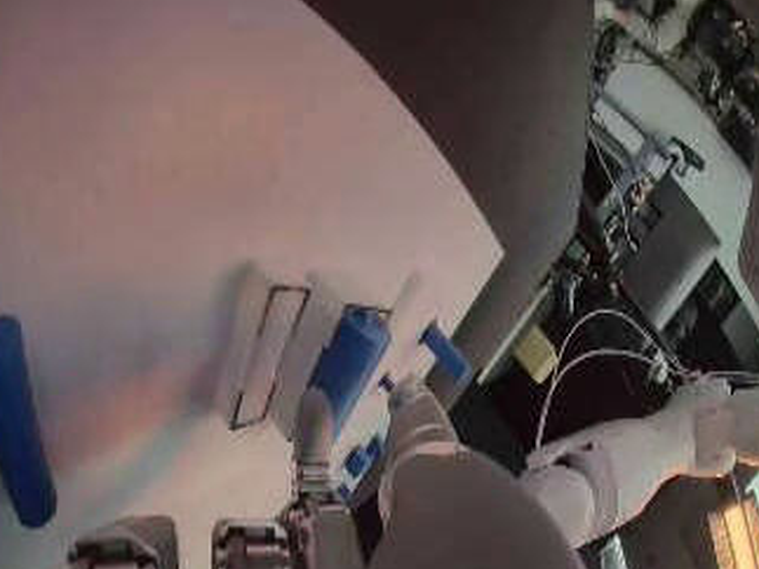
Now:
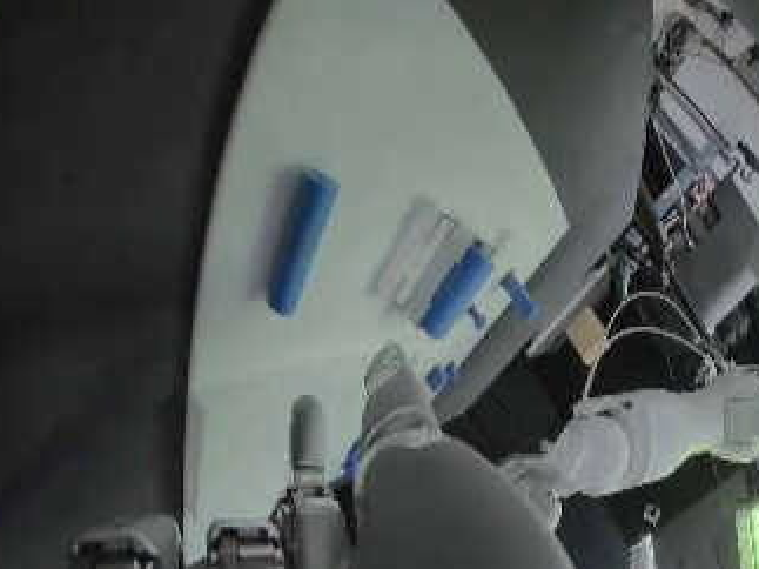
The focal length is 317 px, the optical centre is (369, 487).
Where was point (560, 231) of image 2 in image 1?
[494, 261]
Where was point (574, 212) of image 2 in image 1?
[510, 236]
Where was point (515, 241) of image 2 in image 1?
[430, 287]
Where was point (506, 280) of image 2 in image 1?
[427, 335]
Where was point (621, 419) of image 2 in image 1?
[582, 466]
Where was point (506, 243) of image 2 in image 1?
[416, 294]
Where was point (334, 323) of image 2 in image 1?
[166, 467]
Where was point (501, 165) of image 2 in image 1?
[385, 187]
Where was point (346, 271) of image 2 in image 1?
[149, 409]
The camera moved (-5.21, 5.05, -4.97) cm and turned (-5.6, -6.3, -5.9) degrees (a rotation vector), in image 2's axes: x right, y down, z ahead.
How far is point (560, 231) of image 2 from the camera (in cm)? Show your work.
Match in image 1: (494, 261)
Lens distortion: too large to triangulate
Depth ≈ 27.8 cm
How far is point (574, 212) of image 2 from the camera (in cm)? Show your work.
Match in image 1: (510, 236)
Lens distortion: too large to triangulate
Depth ≈ 26.4 cm
